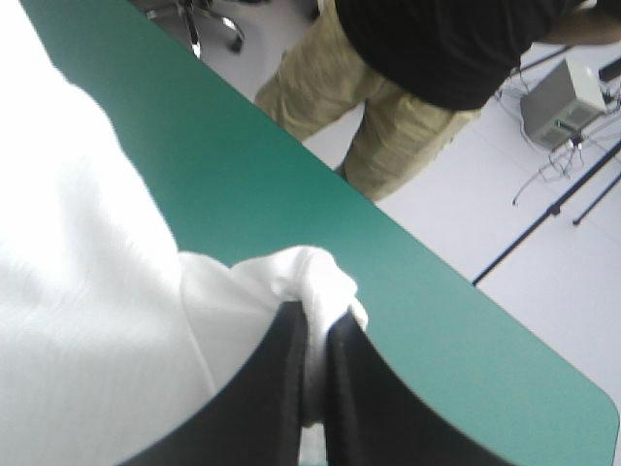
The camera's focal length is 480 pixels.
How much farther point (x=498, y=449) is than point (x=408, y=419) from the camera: 51.5 centimetres.
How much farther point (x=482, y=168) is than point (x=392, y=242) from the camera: 125.5 centimetres.
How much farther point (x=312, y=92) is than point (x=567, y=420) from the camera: 22.8 centimetres.
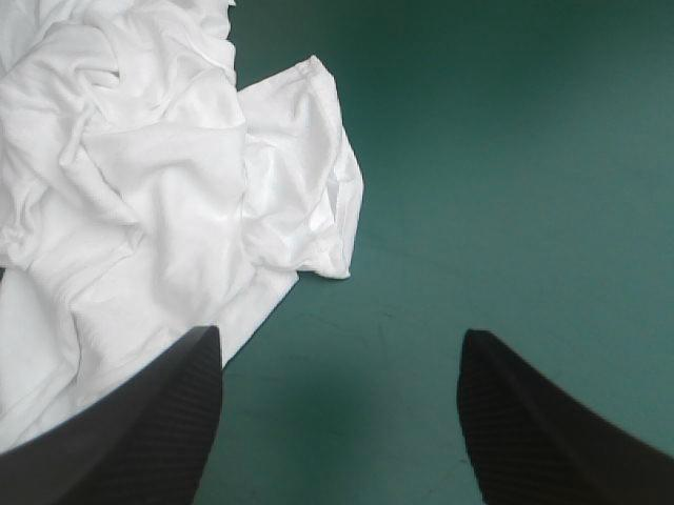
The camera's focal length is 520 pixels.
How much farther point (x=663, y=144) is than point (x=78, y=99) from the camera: 7.4 centimetres.
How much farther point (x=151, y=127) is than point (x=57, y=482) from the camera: 25.9 centimetres.
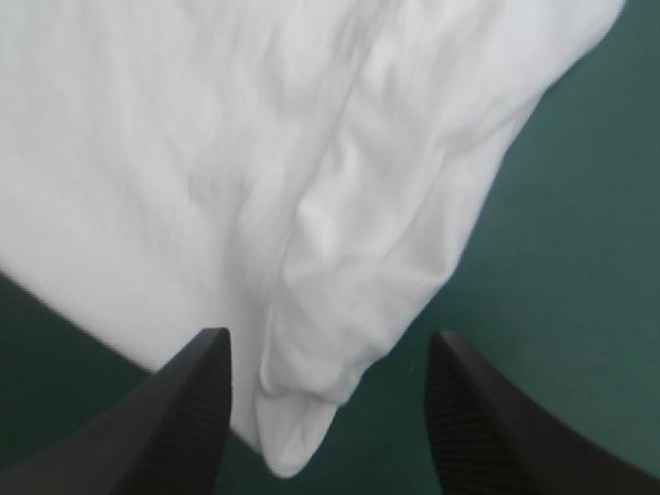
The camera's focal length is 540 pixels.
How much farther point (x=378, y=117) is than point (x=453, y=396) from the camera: 8.3 centimetres.
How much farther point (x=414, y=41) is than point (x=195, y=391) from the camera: 8.8 centimetres.
